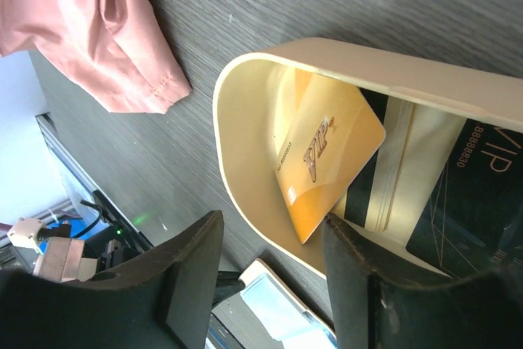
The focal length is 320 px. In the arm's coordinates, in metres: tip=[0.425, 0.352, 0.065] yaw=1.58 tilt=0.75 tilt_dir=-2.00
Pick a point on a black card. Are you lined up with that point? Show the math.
Black card: pixel (496, 196)
Where the gripper would land if lowered straight down: (293, 198)
Offset right in the picture ≈ 0.080 m
Offset up in the picture ≈ 0.024 m
Picture right, in the arm's axes = (cos(yaw), sin(yaw)) = (cos(1.58), sin(1.58)) = (-0.009, 1.000)
Picture up, in the arm's axes = (-sin(yaw), cos(yaw)) = (-1.000, -0.009)
Move = offset right × picture right + offset up × picture up = 0.080 × (-0.009, 1.000) + 0.024 × (-1.000, -0.009) = (-0.025, 0.080) m
New position = tip + move = (0.425, 0.352) + (-0.025, 0.080) = (0.400, 0.432) m
Length of the move = √((-0.025)² + 0.080²) = 0.084 m
Lined up (within 0.02 m)? 0.084 ≥ 0.02, so no
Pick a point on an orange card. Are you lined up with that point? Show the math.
Orange card: pixel (327, 160)
Where the gripper would land if lowered straight down: (293, 198)
Offset right in the picture ≈ 0.015 m
Offset up in the picture ≈ 0.025 m
Picture right, in the arm's axes = (cos(yaw), sin(yaw)) = (cos(1.58), sin(1.58)) = (-0.009, 1.000)
Picture up, in the arm's axes = (-sin(yaw), cos(yaw)) = (-1.000, -0.009)
Move = offset right × picture right + offset up × picture up = 0.015 × (-0.009, 1.000) + 0.025 × (-1.000, -0.009) = (-0.025, 0.015) m
New position = tip + move = (0.425, 0.352) + (-0.025, 0.015) = (0.400, 0.367) m
Length of the move = √((-0.025)² + 0.015²) = 0.029 m
Lined up (within 0.02 m)? 0.029 ≥ 0.02, so no
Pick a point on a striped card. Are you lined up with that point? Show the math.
Striped card: pixel (369, 196)
Where the gripper would land if lowered straight down: (293, 198)
Offset right in the picture ≈ 0.031 m
Offset up in the picture ≈ 0.002 m
Picture right, in the arm's axes = (cos(yaw), sin(yaw)) = (cos(1.58), sin(1.58)) = (-0.009, 1.000)
Picture up, in the arm's axes = (-sin(yaw), cos(yaw)) = (-1.000, -0.009)
Move = offset right × picture right + offset up × picture up = 0.031 × (-0.009, 1.000) + 0.002 × (-1.000, -0.009) = (-0.002, 0.031) m
New position = tip + move = (0.425, 0.352) + (-0.002, 0.031) = (0.423, 0.383) m
Length of the move = √((-0.002)² + 0.031²) = 0.031 m
Lined up (within 0.02 m)? 0.031 ≥ 0.02, so no
